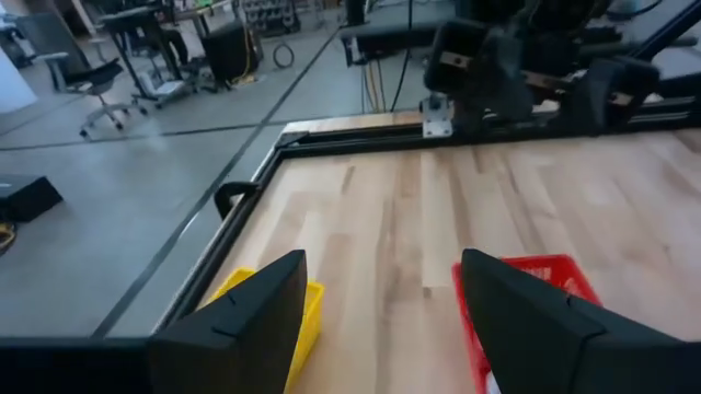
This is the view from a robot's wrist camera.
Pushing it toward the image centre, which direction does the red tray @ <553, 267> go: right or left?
Left.
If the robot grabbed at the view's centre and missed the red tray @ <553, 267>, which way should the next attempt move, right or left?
Right.
